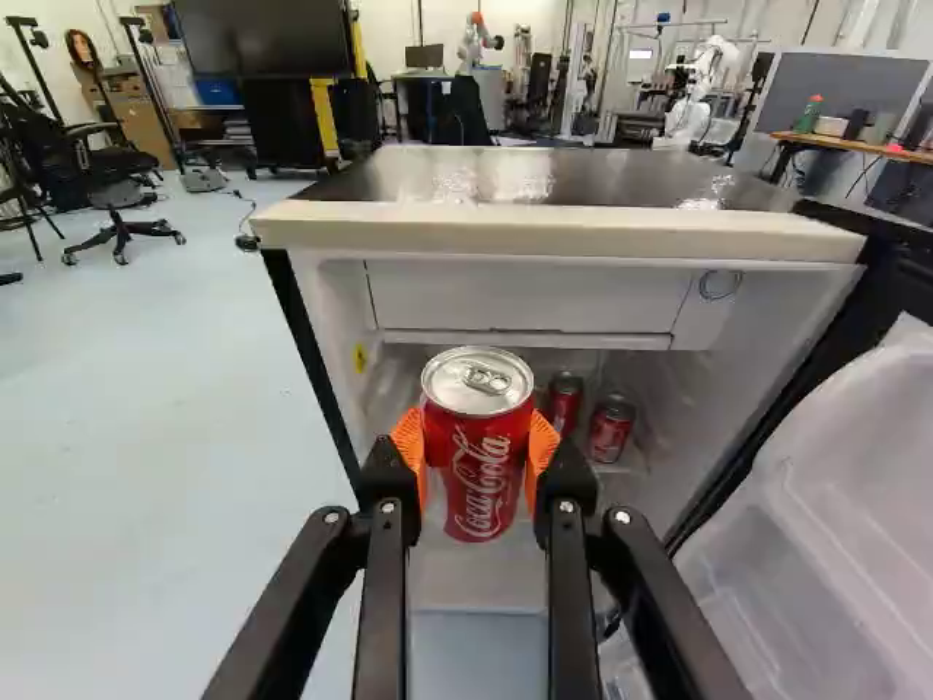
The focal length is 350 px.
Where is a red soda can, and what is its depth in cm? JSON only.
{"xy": [614, 416], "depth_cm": 51.3}
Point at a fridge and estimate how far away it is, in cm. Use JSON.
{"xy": [726, 312], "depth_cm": 37.1}
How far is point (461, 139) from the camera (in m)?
4.897
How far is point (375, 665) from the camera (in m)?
0.081
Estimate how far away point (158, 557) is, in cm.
78.6
